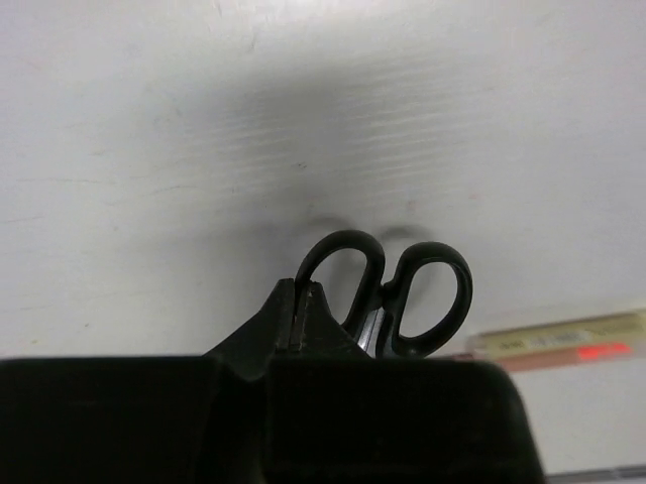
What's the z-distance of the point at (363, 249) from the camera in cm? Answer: about 15.8cm
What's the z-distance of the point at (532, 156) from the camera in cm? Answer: about 15.5cm
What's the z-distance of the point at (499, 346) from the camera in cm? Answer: about 19.2cm
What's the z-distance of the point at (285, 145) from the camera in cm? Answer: about 15.1cm
